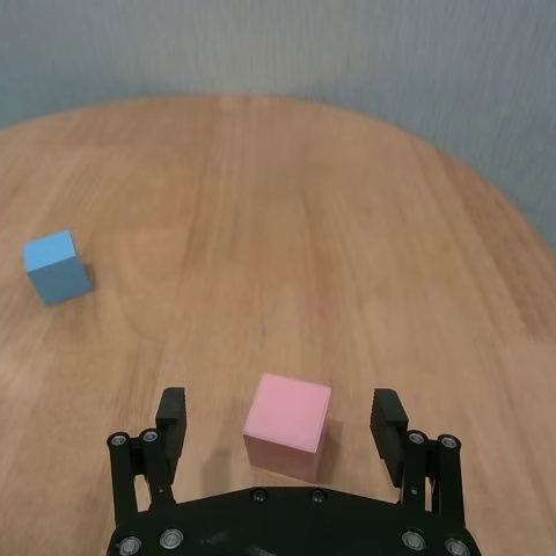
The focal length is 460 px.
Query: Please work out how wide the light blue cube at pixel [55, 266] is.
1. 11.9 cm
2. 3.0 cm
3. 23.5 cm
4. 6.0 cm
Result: 2.
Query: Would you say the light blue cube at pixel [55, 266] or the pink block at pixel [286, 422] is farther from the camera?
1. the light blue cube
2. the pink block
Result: 1.
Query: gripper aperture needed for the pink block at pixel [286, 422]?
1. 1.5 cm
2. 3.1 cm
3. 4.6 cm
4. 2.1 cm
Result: 2.
